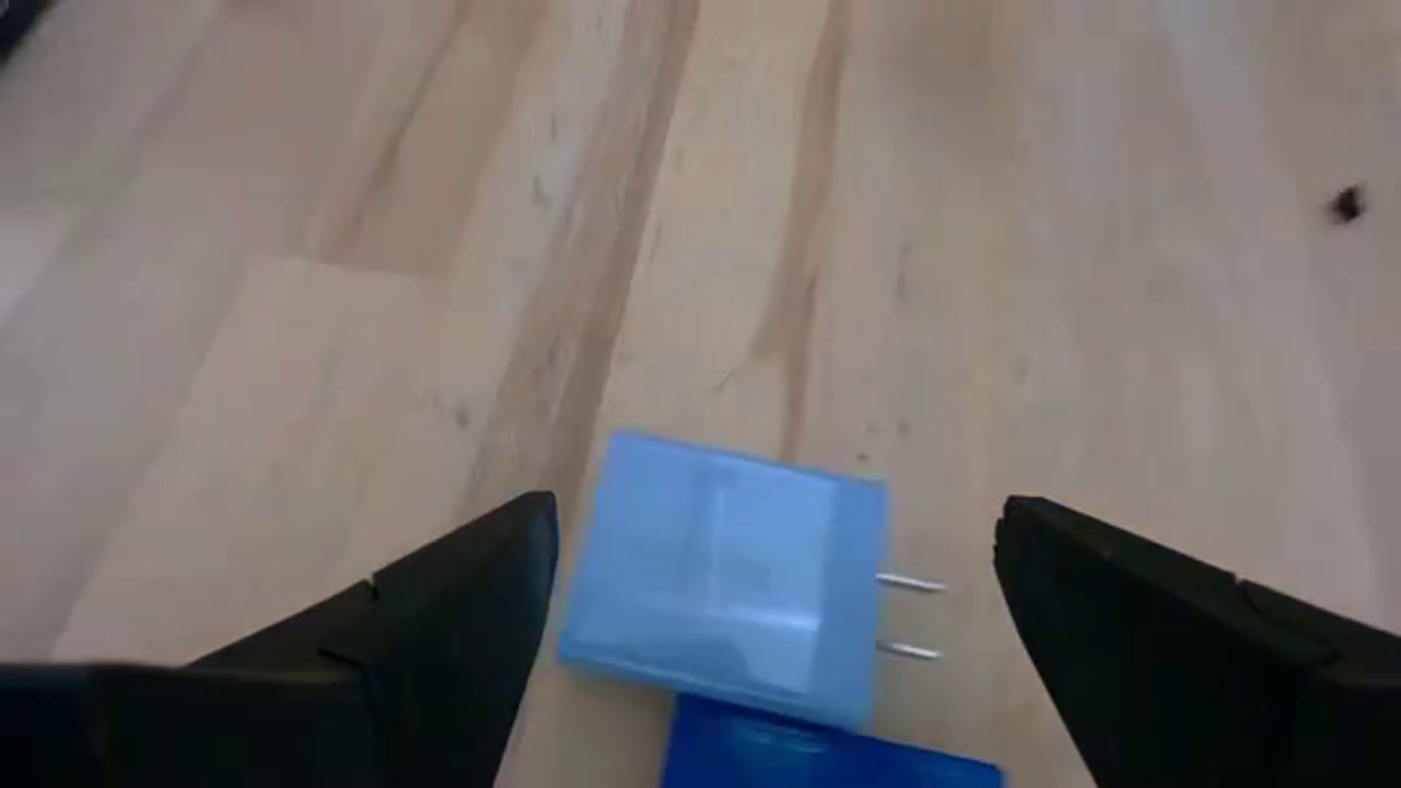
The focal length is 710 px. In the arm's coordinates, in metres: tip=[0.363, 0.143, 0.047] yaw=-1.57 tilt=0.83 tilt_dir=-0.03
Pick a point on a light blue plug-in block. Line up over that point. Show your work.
Light blue plug-in block: pixel (734, 574)
Where the gripper would land: (760, 548)
Offset right in the picture ~ -0.005 m
Offset up in the picture ~ -0.004 m
Picture right, in the arm's axes = (cos(yaw), sin(yaw)) = (cos(-1.57), sin(-1.57)) = (0.001, -1.000)
Picture up, in the arm's axes = (-sin(yaw), cos(yaw)) = (1.000, 0.001)
Move = offset right * picture right + offset up * picture up = -0.005 * (0.001, -1.000) + (-0.004) * (1.000, 0.001) = (-0.004, 0.005) m
New position = tip + move = (0.363, 0.143) + (-0.004, 0.005) = (0.359, 0.148) m
Length of the move = sqrt((-0.004)**2 + 0.005**2) = 0.006 m
Lined up before the move (within 0.02 m)? 0.006 < 0.02, so yes
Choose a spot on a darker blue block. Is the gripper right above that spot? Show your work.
Darker blue block: pixel (832, 749)
Where the gripper would land: (760, 548)
Offset right in the picture ~ 0.013 m
Offset up in the picture ~ -0.032 m
Picture right, in the arm's axes = (cos(yaw), sin(yaw)) = (cos(-1.57), sin(-1.57)) = (0.001, -1.000)
Picture up, in the arm's axes = (-sin(yaw), cos(yaw)) = (1.000, 0.001)
Move = offset right * picture right + offset up * picture up = 0.013 * (0.001, -1.000) + (-0.032) * (1.000, 0.001) = (-0.032, -0.013) m
New position = tip + move = (0.363, 0.143) + (-0.032, -0.013) = (0.331, 0.130) m
Length of the move = sqrt((-0.032)**2 + (-0.013)**2) = 0.035 m
Lined up (within 0.02 m)? 0.035 >= 0.02, so no
